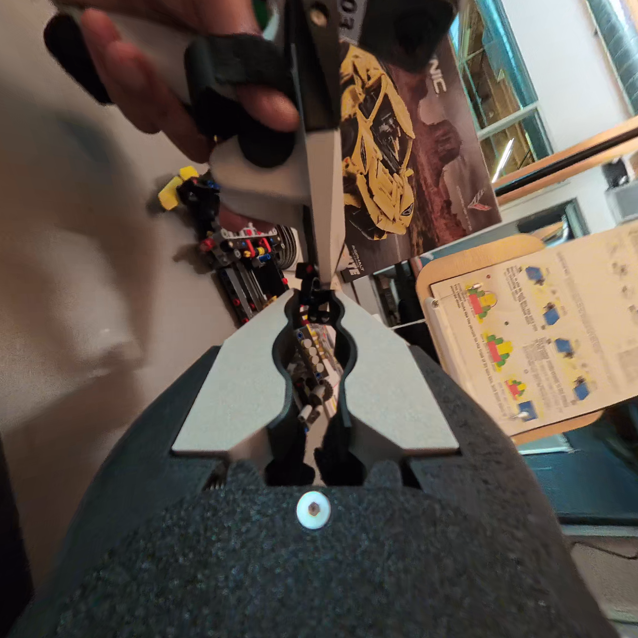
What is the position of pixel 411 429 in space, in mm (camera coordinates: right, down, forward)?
(23, 27, 67)

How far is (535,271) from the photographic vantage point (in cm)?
47.9

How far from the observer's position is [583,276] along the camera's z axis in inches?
18.78

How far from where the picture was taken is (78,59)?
124mm

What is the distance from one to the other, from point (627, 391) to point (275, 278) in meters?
0.614

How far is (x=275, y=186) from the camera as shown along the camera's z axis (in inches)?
4.90

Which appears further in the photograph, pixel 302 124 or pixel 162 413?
pixel 302 124

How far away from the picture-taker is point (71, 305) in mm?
127

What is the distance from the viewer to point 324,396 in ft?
0.902

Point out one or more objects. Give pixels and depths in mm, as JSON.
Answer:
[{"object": "yellow car", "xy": [398, 141], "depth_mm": 427}]

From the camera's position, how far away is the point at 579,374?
46.2 cm

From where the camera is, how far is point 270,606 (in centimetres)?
3.9

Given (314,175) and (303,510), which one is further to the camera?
(314,175)

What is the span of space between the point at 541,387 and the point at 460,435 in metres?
0.530

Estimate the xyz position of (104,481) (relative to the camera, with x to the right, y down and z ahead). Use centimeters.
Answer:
(-4.5, 3.4, 5.7)

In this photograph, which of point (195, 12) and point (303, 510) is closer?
point (303, 510)

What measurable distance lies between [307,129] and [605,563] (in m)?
5.165

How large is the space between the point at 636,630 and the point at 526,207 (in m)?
4.903
